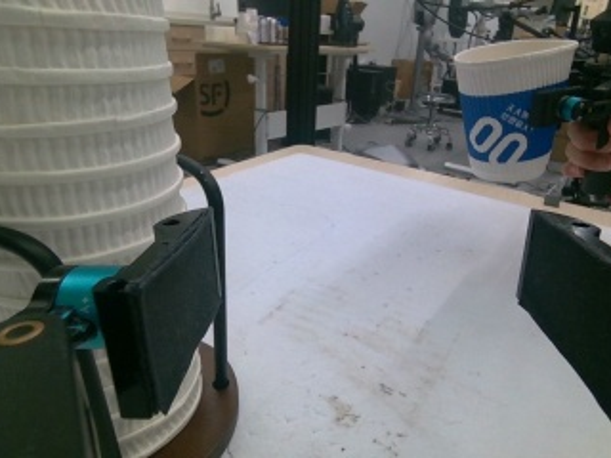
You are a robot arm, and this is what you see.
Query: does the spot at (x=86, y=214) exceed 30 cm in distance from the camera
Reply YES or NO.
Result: NO
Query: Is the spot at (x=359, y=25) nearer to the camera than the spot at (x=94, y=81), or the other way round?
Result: spot at (x=94, y=81)
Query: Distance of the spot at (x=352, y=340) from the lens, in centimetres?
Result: 27.4
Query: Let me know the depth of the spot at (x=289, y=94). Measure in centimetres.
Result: 145.5
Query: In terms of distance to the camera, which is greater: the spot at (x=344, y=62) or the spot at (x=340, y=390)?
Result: spot at (x=344, y=62)
